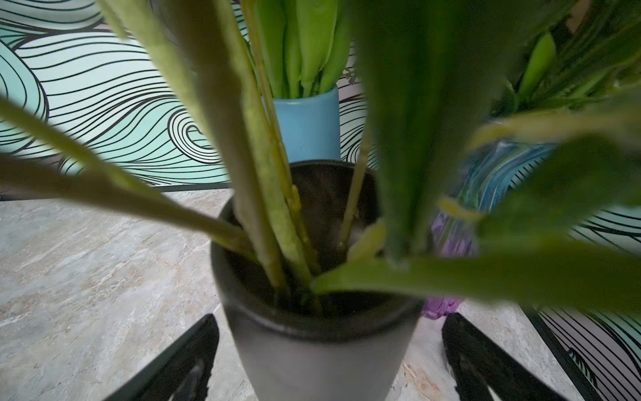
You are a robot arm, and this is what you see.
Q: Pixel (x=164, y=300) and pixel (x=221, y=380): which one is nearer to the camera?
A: pixel (x=221, y=380)
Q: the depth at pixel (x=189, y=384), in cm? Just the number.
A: 8.1
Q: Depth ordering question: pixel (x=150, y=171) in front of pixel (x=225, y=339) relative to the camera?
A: no
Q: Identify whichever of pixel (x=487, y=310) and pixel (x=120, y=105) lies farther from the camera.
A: pixel (x=120, y=105)
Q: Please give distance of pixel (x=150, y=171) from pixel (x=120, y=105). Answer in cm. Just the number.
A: 11.6
